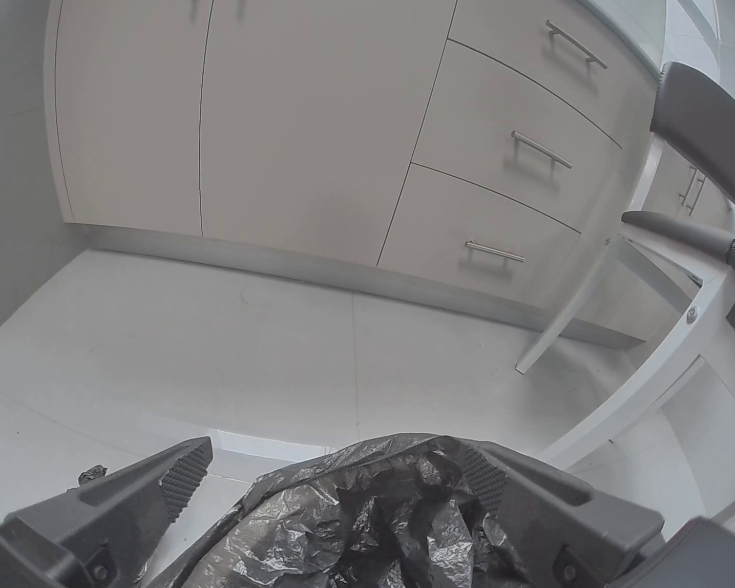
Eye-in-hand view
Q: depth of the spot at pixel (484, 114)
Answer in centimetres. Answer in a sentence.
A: Seen from the camera, the spot at pixel (484, 114) lies at a depth of 39.9 centimetres.
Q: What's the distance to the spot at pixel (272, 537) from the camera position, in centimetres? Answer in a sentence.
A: The spot at pixel (272, 537) is at a depth of 7.1 centimetres.
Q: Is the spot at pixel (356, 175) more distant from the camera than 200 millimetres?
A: Yes.
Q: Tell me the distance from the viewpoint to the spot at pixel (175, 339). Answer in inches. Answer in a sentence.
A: From the viewpoint of this photo, the spot at pixel (175, 339) is 15.5 inches away.
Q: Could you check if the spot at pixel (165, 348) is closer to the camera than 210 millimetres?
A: No.
